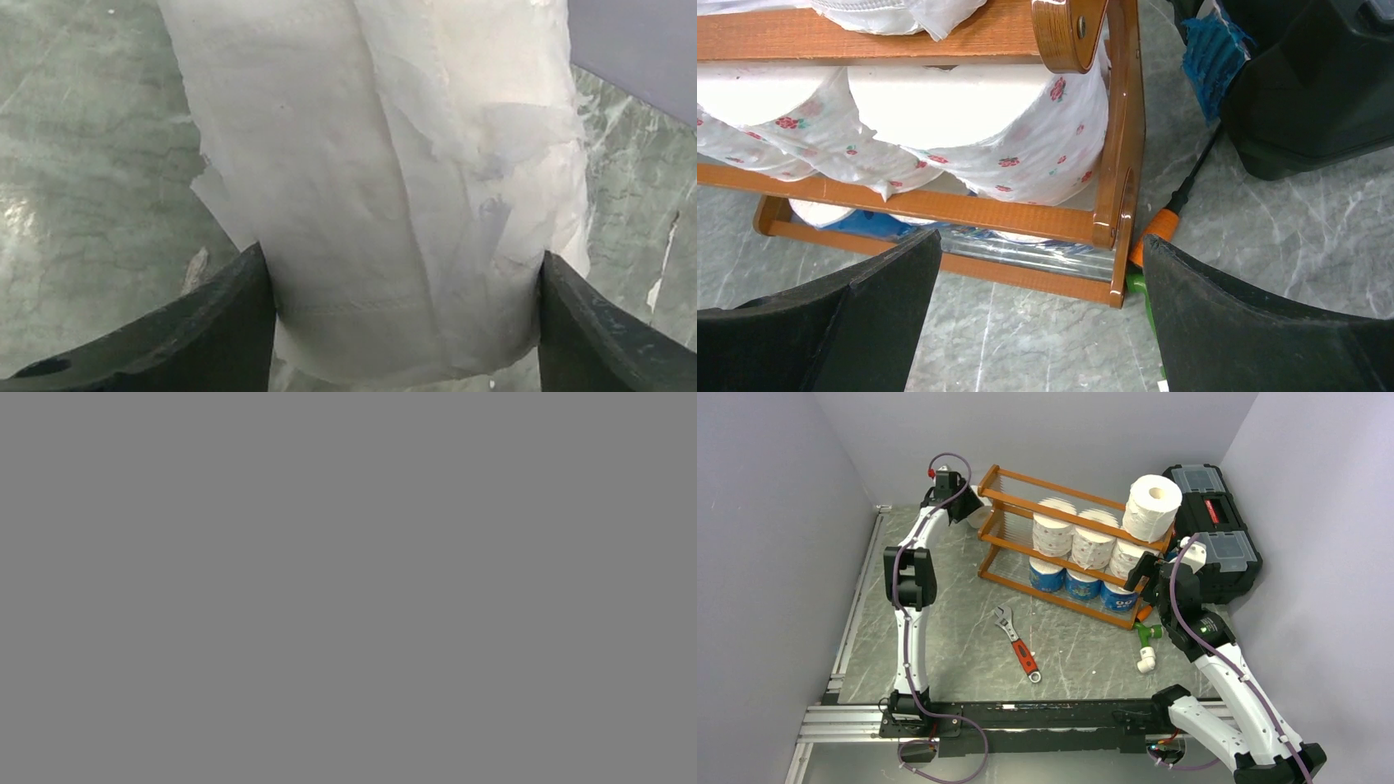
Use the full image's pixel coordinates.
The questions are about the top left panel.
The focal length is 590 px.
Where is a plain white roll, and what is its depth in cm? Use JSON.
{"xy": [378, 108], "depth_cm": 11.7}
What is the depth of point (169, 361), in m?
0.080
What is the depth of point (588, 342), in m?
0.096
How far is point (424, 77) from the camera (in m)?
0.115
